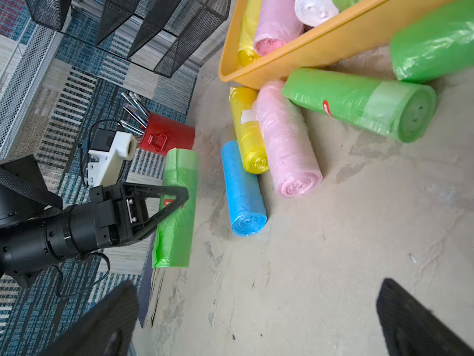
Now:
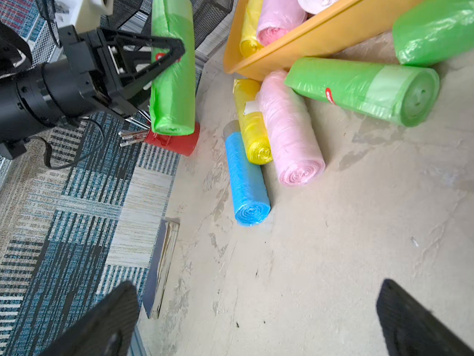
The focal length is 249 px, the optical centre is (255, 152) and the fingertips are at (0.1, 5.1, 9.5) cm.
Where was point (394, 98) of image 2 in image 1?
[392, 115]
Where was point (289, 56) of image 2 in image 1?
[286, 66]
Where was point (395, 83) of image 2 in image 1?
[392, 99]
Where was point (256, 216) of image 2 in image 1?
[253, 227]
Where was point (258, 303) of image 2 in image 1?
[255, 316]
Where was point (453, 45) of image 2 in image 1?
[450, 63]
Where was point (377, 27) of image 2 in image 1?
[373, 40]
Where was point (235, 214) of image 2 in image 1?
[231, 224]
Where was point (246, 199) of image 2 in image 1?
[243, 210]
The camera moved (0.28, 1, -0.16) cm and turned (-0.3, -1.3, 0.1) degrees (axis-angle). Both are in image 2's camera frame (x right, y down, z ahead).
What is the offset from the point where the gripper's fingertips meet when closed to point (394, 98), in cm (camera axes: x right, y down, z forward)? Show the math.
Match in image 1: (392, 115)
Lens distortion: small, but non-square pixels can throw off triangulation
Estimated depth ~ 18.0 cm
Right of the camera ~ 10.1 cm
Down from the camera ~ -3.6 cm
From the fingertips = (right, down, depth) - fingertips = (10.1, -3.6, 18.0) - (0.1, 5.1, 9.5) = (10.0, -8.7, 8.5) cm
Between the fingers? no
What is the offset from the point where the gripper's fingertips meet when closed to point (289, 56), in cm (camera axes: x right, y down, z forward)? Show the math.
Match in image 1: (286, 66)
Lens distortion: small
Without the rotation = (286, 66) rotated by (0.3, 1.3, -0.1) degrees = (292, 64)
Shift in y = 64 - 56 = 8 px, too small to triangulate
Estimated depth ~ 30.4 cm
Right of the camera ~ 4.1 cm
Down from the camera ~ -10.9 cm
From the fingertips = (right, down, depth) - fingertips = (4.1, -10.9, 30.4) - (0.1, 5.1, 9.5) = (4.0, -16.0, 20.9) cm
Between the fingers? no
